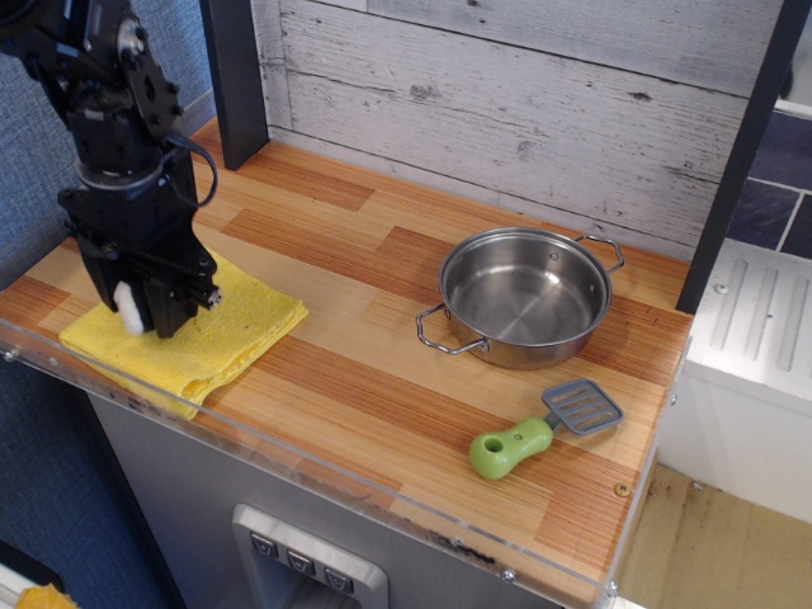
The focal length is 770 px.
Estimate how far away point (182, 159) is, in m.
0.392
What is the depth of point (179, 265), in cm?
39.1
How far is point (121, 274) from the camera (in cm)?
44.4
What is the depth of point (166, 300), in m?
0.407
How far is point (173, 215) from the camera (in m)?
0.406
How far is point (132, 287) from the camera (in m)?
0.459
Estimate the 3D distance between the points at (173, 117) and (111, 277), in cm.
11.2
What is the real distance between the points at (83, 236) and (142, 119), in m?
0.105
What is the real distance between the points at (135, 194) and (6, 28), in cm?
12.7
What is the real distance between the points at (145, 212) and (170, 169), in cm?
2.5
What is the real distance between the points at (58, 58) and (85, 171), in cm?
8.4
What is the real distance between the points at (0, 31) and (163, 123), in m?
0.117
